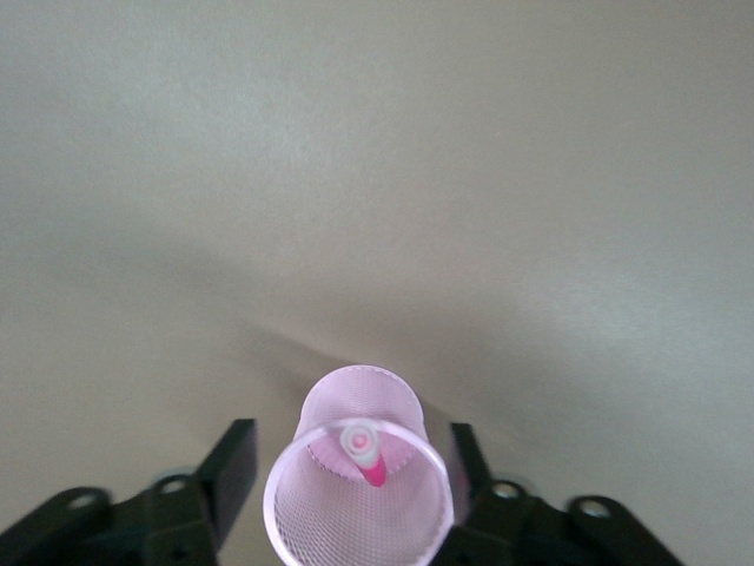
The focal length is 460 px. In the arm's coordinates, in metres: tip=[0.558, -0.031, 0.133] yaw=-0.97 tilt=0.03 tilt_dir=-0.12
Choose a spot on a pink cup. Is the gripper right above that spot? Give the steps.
Pink cup: at (354, 519)
Going straight down, the gripper lands at: (356, 414)
Gap right in the image ≈ -0.005 m
Gap up in the image ≈ -0.078 m
Image right, in the arm's axes = (cos(yaw), sin(yaw)) = (cos(-0.97), sin(-0.97)) = (0.565, -0.825)
Image up, in the arm's axes = (-sin(yaw), cos(yaw)) = (0.825, 0.565)
Move = gap right × image right + gap up × image up = -0.005 × (0.565, -0.825) + (-0.078) × (0.825, 0.565) = (-0.067, -0.040) m
Target = tip + move = (0.558, -0.031) + (-0.067, -0.040) = (0.491, -0.071) m
Distance to move = √((-0.067)² + (-0.040)²) = 0.078 m
Lined up (within 0.02 m)? 0.078 ≥ 0.02, so no
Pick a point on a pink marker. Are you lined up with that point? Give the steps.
Pink marker: at (366, 455)
Going straight down, the gripper lands at: (356, 414)
Gap right in the image ≈ 0.004 m
Gap up in the image ≈ -0.032 m
Image right, in the arm's axes = (cos(yaw), sin(yaw)) = (cos(-0.97), sin(-0.97)) = (0.565, -0.825)
Image up, in the arm's axes = (-sin(yaw), cos(yaw)) = (0.825, 0.565)
Move = gap right × image right + gap up × image up = 0.004 × (0.565, -0.825) + (-0.032) × (0.825, 0.565) = (-0.024, -0.021) m
Target = tip + move = (0.558, -0.031) + (-0.024, -0.021) = (0.534, -0.052) m
Distance to move = √((-0.024)² + (-0.021)²) = 0.032 m
Lined up (within 0.02 m)? 0.032 ≥ 0.02, so no
